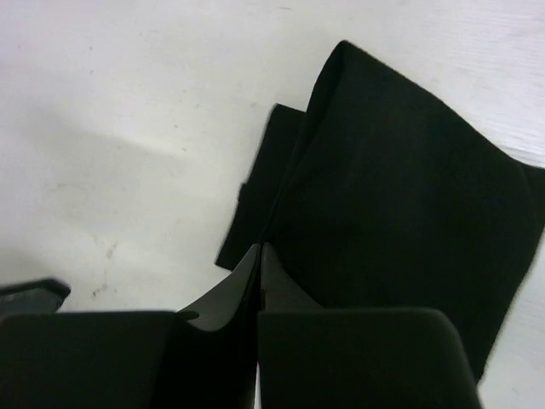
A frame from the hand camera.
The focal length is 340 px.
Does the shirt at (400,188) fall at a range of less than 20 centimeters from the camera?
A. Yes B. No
B
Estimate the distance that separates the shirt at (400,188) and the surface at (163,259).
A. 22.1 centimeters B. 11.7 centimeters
A
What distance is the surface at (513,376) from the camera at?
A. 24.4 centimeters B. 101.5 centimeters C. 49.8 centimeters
A
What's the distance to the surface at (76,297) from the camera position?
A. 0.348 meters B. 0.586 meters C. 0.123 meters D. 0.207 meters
A
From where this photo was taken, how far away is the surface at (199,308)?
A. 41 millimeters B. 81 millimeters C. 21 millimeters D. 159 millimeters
B
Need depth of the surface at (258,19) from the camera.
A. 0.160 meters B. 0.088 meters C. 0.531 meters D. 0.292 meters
D
